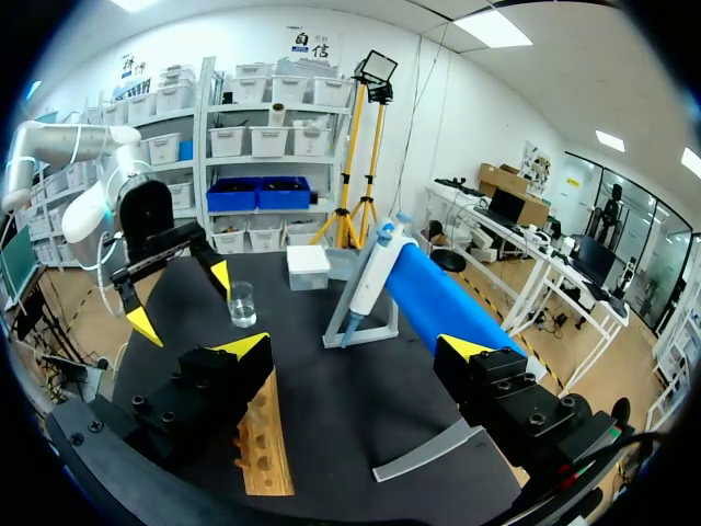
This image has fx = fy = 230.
In this picture, how far from the camera is the spot at pixel x=226, y=119? Answer in a sentence.
From where the picture was taken, the spot at pixel x=226, y=119 is about 5.2 feet away.
How far is the spot at pixel x=377, y=295 from where the picture was taken? Answer in a sentence.
The range from the camera to the spot at pixel x=377, y=295 is 1.0 feet.
Checking: how far is the spot at pixel x=381, y=150 from my camera right now? Answer in a sentence.
The scene depth at the spot at pixel x=381, y=150 is 7.6 feet.
Please report the distance between the lens and the spot at pixel x=540, y=316. Answer in a sentence.
The distance from the camera to the spot at pixel x=540, y=316 is 5.5 feet.
